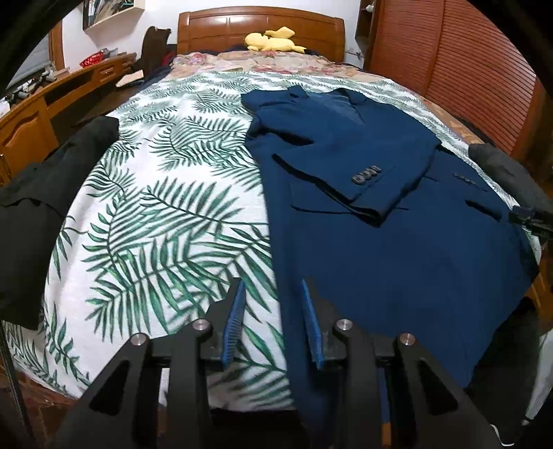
Estimate depth: the navy blue suit jacket at pixel (386, 221). Measure in cm.
About 17.2 cm
I want to know how far the surface at (314, 260) is from the camera. Measure in cm.
About 14.2 cm
What's the camera's distance to the surface at (403, 223)? Measure in cm.
About 17.1 cm
How far are the leaf-print bedspread at pixel (166, 214) and the surface at (169, 121) from each other? Measure in cm.
About 27.3 cm
